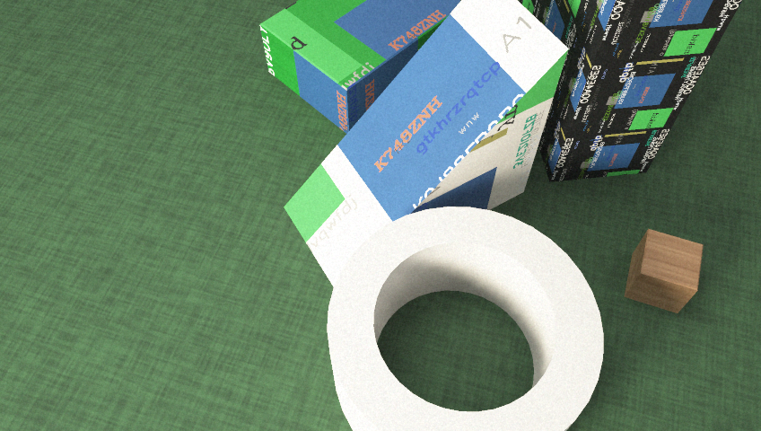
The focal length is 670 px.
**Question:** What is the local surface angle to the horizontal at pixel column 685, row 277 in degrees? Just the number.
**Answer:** 0

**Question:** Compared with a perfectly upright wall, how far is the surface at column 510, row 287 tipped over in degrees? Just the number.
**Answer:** 0

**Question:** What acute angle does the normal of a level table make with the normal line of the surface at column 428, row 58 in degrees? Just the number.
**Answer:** 42

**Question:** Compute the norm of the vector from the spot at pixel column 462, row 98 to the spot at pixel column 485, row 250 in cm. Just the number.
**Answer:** 7.2

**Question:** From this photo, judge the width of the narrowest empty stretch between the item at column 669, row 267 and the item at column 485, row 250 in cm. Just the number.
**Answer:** 3.7

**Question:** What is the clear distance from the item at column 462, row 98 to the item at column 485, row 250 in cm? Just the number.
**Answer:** 0.5

